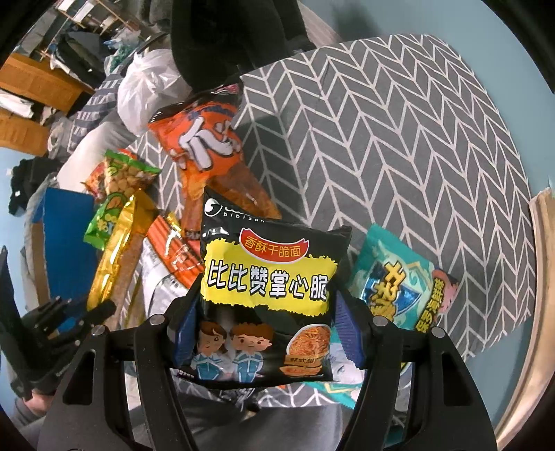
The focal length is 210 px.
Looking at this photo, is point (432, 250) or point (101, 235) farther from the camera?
point (101, 235)

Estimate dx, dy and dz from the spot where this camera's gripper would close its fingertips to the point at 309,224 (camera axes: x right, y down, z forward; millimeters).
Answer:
(30, -37, 33)

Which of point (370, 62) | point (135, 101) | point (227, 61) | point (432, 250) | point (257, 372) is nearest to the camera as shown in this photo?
point (257, 372)

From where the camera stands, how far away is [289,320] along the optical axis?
87 mm

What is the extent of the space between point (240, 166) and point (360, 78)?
142mm

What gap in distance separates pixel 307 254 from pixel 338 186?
0.082 m

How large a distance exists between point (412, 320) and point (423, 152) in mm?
133

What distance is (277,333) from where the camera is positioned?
8.5 cm

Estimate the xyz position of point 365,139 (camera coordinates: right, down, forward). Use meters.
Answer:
(0.078, -0.069, 0.151)

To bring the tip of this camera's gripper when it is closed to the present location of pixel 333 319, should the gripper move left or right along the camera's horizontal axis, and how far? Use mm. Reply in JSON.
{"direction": "right", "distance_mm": 30}

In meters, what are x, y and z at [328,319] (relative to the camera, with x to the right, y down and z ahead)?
(0.028, 0.044, 0.091)

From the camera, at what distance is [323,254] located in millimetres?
97

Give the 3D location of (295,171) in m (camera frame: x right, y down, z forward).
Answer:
(0.022, -0.044, 0.169)

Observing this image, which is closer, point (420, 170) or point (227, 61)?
point (420, 170)

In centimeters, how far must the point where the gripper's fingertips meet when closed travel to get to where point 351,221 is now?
7.6

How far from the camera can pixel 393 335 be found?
62 millimetres

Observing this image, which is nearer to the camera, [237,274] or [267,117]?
[237,274]

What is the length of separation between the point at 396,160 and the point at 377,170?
0.063 ft

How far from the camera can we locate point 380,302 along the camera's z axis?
0.136 m

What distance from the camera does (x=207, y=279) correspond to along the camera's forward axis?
0.088m

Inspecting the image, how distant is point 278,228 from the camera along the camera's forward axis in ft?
0.321

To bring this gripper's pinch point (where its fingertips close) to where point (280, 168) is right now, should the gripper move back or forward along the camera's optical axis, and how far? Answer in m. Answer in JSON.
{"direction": "forward", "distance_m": 0.044}

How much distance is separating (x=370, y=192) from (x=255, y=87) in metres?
0.152

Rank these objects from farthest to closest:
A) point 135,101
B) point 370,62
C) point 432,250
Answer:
point 135,101 > point 370,62 > point 432,250

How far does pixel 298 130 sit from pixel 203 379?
7.28 inches

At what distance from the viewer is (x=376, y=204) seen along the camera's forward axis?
0.146m

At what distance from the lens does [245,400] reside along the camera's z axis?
166 millimetres
